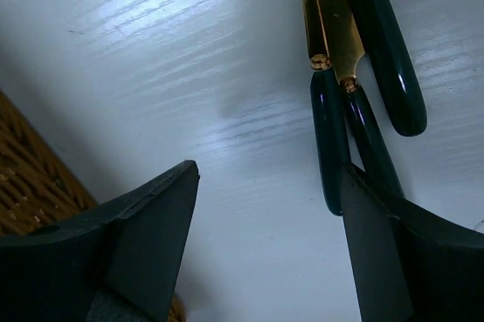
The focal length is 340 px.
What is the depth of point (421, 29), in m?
0.131
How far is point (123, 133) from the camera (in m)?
0.175
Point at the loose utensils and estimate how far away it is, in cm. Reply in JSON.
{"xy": [377, 40], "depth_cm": 12.7}
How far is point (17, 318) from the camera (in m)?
0.053
